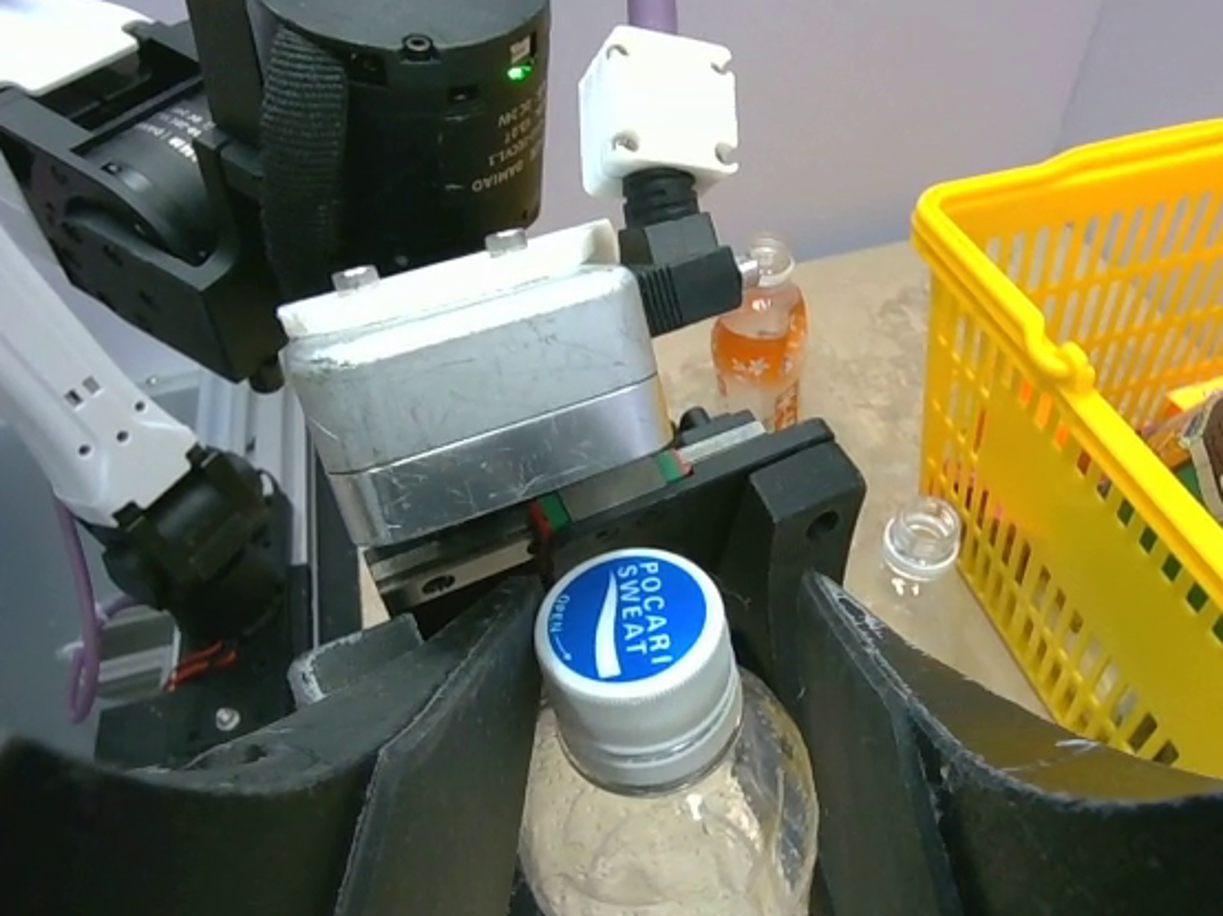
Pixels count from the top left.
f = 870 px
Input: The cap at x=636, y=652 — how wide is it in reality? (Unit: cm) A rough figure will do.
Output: 3 centimetres
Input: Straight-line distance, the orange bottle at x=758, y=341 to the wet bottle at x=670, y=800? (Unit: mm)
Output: 380 millimetres
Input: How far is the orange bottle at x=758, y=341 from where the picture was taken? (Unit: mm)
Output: 489 millimetres
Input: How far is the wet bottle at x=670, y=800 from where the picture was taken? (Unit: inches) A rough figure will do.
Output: 5 inches
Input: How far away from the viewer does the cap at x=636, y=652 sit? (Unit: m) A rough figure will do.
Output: 0.12 metres
